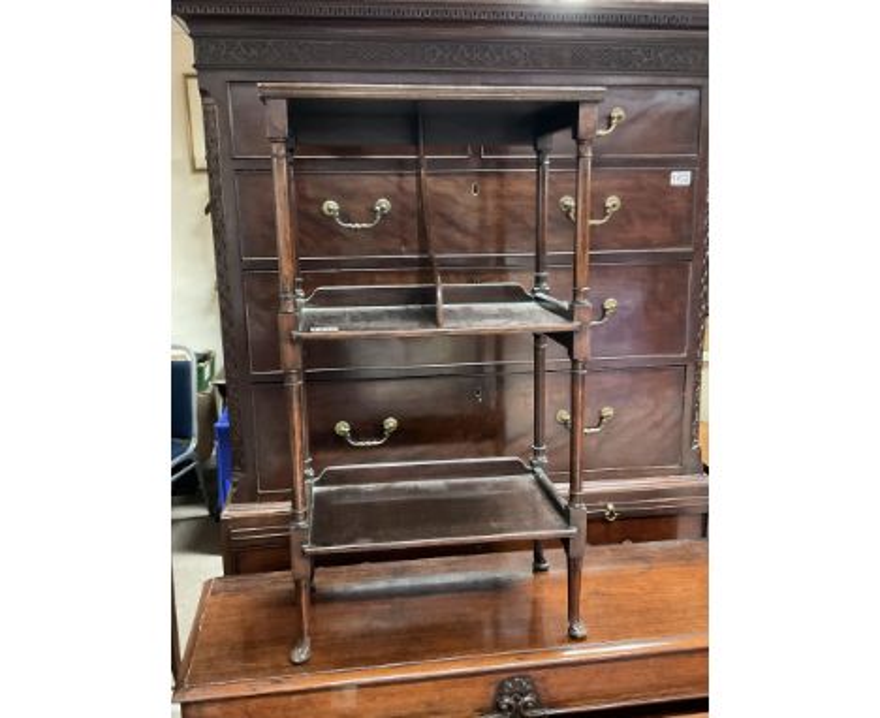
Q: From this photo, how wide is the mahogany shelf stand near (429, 314)?
A: roughly 0.52 metres
Q: Quick one: depth of the shelf upright post near (292, 363)?
A: roughly 1.28 metres
Q: Actual length of the carved cornice near (455, 55), please.
A: roughly 0.94 metres
Q: Tell me the actual length of the shelf upright post near (292, 363).
A: roughly 0.87 metres
